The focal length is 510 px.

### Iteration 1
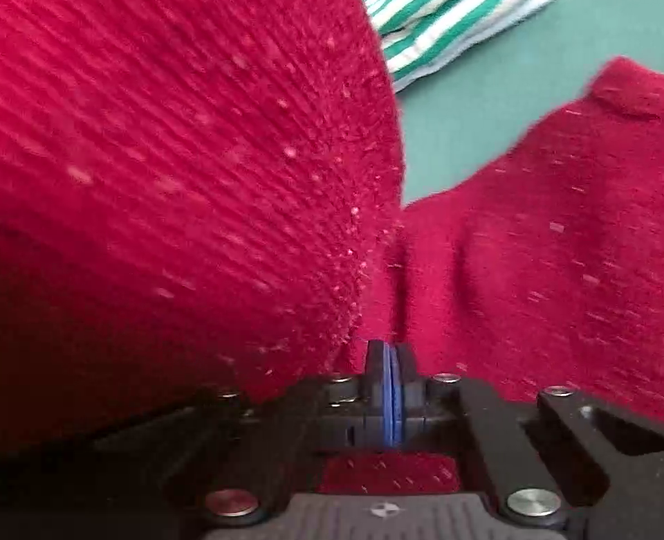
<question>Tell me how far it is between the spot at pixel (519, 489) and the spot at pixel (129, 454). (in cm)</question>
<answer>5.5</answer>
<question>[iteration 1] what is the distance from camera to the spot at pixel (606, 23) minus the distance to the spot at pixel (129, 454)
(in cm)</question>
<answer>16.5</answer>

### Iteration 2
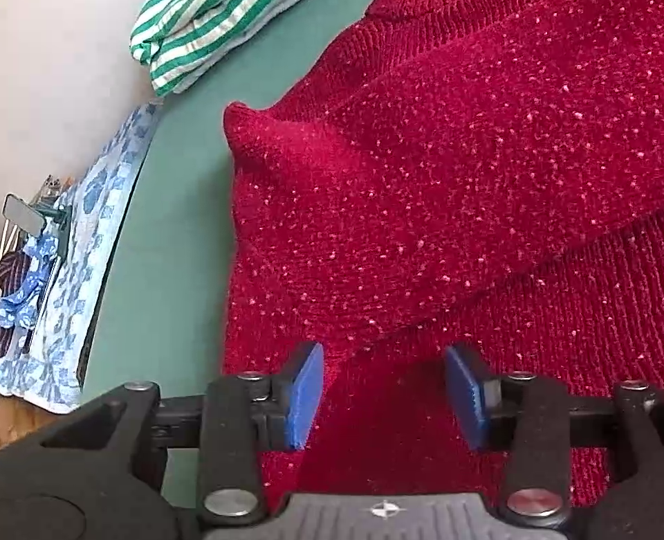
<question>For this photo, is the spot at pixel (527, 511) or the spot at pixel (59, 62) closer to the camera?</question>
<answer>spot at pixel (527, 511)</answer>
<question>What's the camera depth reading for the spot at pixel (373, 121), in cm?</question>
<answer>23.0</answer>
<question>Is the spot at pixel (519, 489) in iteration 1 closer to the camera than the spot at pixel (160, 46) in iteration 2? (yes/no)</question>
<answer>Yes.</answer>
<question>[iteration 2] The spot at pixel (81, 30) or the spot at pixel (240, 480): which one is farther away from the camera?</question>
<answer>spot at pixel (81, 30)</answer>
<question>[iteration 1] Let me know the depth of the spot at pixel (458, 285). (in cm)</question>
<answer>22.1</answer>
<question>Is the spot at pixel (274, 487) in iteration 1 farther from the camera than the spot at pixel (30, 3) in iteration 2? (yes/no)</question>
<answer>No.</answer>
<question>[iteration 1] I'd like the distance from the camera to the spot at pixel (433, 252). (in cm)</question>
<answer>23.8</answer>
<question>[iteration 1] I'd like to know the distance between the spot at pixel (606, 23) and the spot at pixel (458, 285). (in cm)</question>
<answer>17.4</answer>
